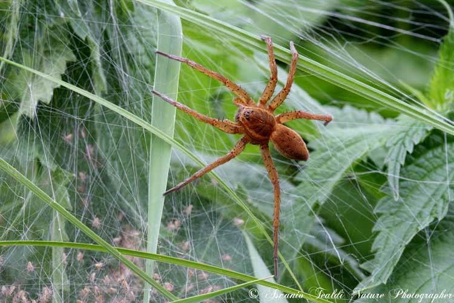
the orange-brown spider at (x=256, y=125) observed depth:
141 millimetres
distance between the nettle leaf at (x=340, y=151) and pixel (x=442, y=144):
24 millimetres
depth to pixel (x=335, y=167):
144 millimetres
